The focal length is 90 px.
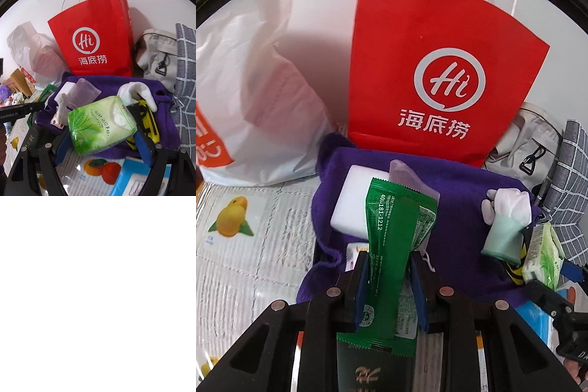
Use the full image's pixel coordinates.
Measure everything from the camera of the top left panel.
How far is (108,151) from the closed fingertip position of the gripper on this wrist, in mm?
57

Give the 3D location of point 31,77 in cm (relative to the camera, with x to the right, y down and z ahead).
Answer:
(-27.5, -8.7, 30.3)

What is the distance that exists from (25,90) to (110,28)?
94.3cm

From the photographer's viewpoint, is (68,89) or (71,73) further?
(71,73)

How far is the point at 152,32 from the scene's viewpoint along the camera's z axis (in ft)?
0.517

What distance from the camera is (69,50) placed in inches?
10.41

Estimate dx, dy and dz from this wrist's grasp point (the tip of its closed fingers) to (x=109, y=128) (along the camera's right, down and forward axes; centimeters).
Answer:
(0.3, -1.0, -3.1)

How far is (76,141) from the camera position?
0.091 metres

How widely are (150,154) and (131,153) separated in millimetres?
93

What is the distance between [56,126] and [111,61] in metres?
0.242

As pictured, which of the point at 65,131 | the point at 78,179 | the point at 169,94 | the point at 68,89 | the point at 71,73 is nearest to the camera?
the point at 65,131

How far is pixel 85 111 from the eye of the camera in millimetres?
110

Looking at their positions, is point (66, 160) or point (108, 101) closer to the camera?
point (108, 101)

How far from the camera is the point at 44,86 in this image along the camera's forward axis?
35.2 centimetres

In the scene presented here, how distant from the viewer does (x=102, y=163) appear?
0.526 ft

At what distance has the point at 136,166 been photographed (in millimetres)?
96

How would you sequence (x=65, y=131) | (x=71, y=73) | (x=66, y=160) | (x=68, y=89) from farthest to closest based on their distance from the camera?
1. (x=71, y=73)
2. (x=68, y=89)
3. (x=66, y=160)
4. (x=65, y=131)

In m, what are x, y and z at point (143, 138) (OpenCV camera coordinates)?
(0.044, 0.039, 0.076)

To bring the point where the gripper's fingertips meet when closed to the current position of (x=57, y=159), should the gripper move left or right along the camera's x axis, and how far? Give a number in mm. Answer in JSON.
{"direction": "left", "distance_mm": 44}

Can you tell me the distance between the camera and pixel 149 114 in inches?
6.78

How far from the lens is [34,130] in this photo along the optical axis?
0.609 feet

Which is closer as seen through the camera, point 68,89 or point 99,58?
point 99,58

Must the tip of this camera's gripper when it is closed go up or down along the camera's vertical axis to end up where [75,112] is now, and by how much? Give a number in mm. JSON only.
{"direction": "up", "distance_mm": 25}

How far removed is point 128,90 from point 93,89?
0.145 meters

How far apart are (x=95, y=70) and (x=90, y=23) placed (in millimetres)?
153

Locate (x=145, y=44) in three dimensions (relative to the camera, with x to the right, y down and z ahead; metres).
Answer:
(0.130, -0.154, 0.206)

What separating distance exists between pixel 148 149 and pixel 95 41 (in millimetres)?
253
